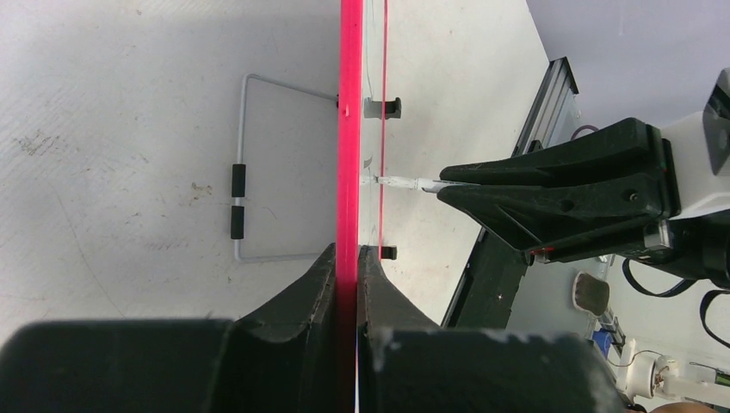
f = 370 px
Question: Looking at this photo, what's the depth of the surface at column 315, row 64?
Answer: 34.8 centimeters

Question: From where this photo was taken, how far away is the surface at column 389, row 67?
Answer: 41.5 centimeters

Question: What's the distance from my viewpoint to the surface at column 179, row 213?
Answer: 27.3 centimeters

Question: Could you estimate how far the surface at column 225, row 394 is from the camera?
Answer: 3.5 centimeters

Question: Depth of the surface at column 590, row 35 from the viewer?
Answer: 67.0 centimeters

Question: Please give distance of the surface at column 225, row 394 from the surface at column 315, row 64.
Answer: 35.0 centimeters

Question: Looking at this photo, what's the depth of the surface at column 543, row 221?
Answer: 25.5 centimeters

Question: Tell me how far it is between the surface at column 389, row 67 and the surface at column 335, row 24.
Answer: 8.1 centimeters

